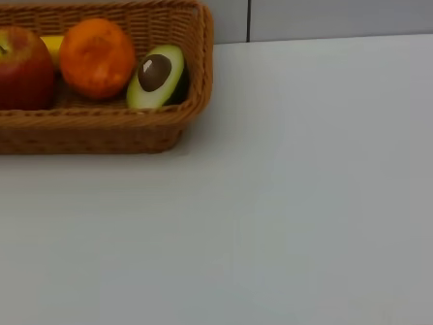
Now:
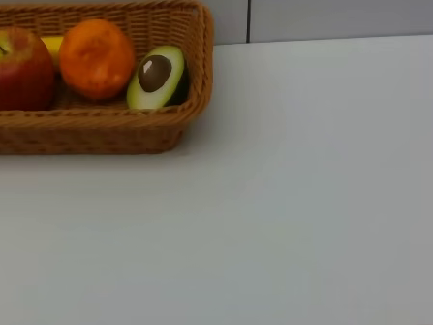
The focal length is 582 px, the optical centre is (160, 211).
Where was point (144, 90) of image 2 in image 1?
[144, 89]
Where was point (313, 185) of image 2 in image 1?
[313, 185]
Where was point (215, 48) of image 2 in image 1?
[215, 47]
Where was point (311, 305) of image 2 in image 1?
[311, 304]
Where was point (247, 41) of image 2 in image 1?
[247, 40]
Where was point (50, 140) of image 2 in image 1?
[50, 139]
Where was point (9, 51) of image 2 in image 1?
[8, 51]
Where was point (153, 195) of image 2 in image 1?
[153, 194]
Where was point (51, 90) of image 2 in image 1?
[51, 90]
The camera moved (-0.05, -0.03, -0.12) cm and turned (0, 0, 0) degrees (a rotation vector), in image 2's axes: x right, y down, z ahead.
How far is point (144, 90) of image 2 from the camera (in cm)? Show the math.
Match in image 1: (144, 89)
Lens distortion: small
With the camera's turn undone = (144, 89) rotated by (0, 0, 0) degrees = (144, 89)
Shift in y = 89 − 90 = -1 px, too small to triangulate
Depth ≈ 54.2 cm
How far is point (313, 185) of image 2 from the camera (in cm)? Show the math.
Match in image 1: (313, 185)
Lens distortion: small
With the camera's turn undone = (313, 185) rotated by (0, 0, 0) degrees = (313, 185)
Shift in x = 313 − 313 = 0 px, too small to triangulate
Depth ≈ 50.9 cm
